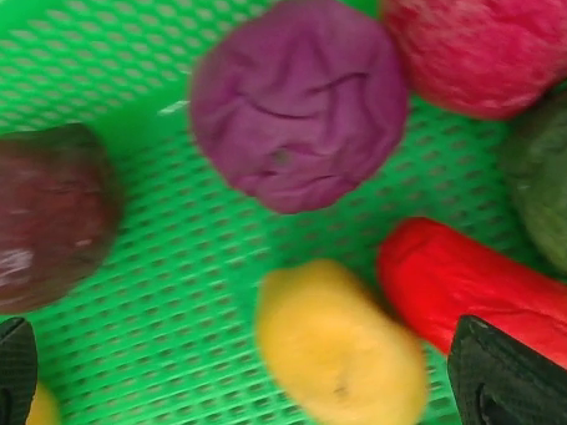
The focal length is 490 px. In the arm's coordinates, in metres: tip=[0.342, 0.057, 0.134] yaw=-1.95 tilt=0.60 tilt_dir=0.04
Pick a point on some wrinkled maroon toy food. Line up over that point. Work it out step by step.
Wrinkled maroon toy food: at (25, 206)
Spot straight below the gripper: (301, 284)
Gap right in the picture ≈ -0.095 m
Gap up in the picture ≈ 0.029 m
Picture right, in the arm's axes = (cos(yaw), sin(yaw)) = (cos(-1.95), sin(-1.95)) = (-0.370, -0.929)
Picture up, in the arm's axes = (-sin(yaw), cos(yaw)) = (0.929, -0.370)
Move = gap right × picture right + gap up × picture up = -0.095 × (-0.370, -0.929) + 0.029 × (0.929, -0.370) = (0.062, 0.078) m
Target = tip + move = (0.342, 0.057) + (0.062, 0.078) = (0.404, 0.135) m
Distance to move = √(0.062² + 0.078²) = 0.100 m
Lined up to begin with (within 0.02 m)? 0.100 ≥ 0.02, so no
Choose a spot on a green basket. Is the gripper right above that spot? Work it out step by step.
Green basket: at (86, 25)
Spot straight below the gripper: (301, 284)
Gap right in the picture ≈ -0.071 m
Gap up in the picture ≈ 0.092 m
Picture right, in the arm's axes = (cos(yaw), sin(yaw)) = (cos(-1.95), sin(-1.95)) = (-0.370, -0.929)
Picture up, in the arm's axes = (-sin(yaw), cos(yaw)) = (0.929, -0.370)
Move = gap right × picture right + gap up × picture up = -0.071 × (-0.370, -0.929) + 0.092 × (0.929, -0.370) = (0.112, 0.032) m
Target = tip + move = (0.342, 0.057) + (0.112, 0.032) = (0.454, 0.089) m
Distance to move = √(0.112² + 0.032²) = 0.116 m
Lined up (within 0.02 m)? 0.116 ≥ 0.02, so no
